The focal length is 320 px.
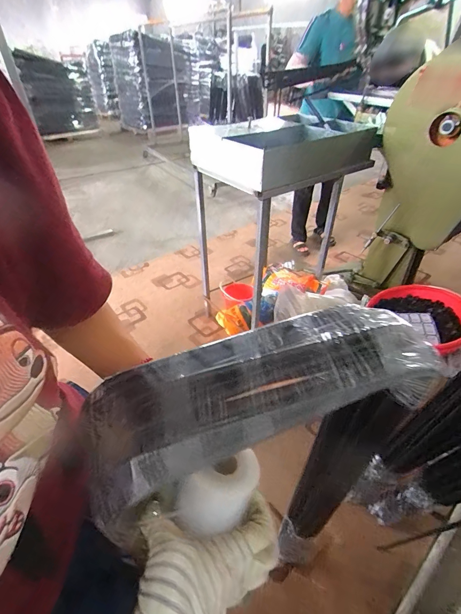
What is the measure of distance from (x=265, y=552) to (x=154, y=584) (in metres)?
0.093

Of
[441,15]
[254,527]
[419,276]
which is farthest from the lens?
[419,276]

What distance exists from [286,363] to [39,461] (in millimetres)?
209

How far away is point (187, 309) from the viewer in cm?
183.4

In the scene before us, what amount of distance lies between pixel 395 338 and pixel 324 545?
911 millimetres

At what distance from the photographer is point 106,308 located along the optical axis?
371 mm

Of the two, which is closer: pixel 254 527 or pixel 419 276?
pixel 254 527

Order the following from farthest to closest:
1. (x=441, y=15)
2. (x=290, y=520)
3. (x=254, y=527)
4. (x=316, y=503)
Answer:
(x=441, y=15), (x=290, y=520), (x=316, y=503), (x=254, y=527)

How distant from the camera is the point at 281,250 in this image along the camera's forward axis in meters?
2.323

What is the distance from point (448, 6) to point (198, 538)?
1.500 meters

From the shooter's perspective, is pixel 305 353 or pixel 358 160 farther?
pixel 358 160

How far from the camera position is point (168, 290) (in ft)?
6.394

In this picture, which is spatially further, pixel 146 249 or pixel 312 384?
pixel 146 249

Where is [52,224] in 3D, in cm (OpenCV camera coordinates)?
(-13.7, -6.3, 24.2)

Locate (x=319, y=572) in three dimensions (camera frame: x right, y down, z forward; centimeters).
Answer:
(24.4, 73.4, 87.0)

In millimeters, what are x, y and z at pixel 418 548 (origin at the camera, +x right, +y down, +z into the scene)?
(556, 715, 931)

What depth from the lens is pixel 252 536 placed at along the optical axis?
0.254m

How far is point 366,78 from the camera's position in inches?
51.65

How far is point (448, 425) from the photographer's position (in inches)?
25.73

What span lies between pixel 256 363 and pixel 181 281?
5.779 feet

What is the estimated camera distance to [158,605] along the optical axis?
0.212 metres

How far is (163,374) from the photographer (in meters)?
0.273

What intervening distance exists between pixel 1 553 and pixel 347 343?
30.7cm
